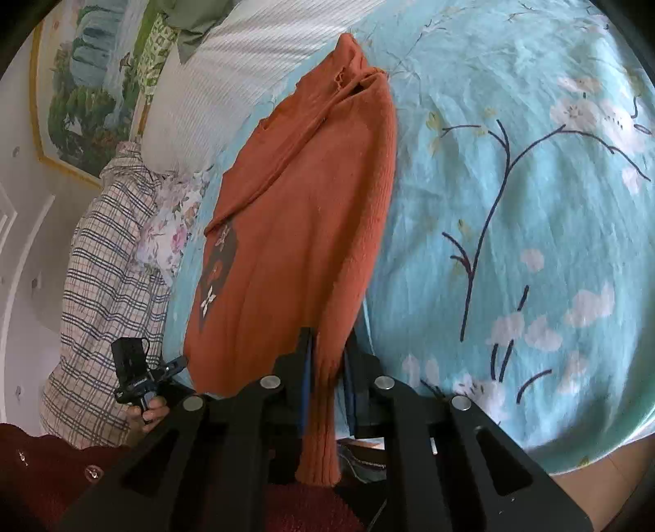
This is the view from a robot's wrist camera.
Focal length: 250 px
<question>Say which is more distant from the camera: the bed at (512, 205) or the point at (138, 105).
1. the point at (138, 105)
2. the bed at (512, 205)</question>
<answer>1.</answer>
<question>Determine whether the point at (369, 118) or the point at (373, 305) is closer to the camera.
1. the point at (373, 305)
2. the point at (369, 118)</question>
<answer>1.</answer>
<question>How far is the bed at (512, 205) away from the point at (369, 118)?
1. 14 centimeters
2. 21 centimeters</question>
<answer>1.</answer>
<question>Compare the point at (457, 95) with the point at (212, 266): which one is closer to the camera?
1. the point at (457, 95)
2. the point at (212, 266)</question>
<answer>1.</answer>
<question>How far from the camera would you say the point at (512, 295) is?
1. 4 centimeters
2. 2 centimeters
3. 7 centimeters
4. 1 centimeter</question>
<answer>3.</answer>
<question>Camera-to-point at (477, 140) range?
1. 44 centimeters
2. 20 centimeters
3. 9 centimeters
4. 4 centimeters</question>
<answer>3.</answer>
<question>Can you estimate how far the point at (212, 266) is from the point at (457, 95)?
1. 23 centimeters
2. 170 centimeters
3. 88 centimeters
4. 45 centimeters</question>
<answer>4.</answer>
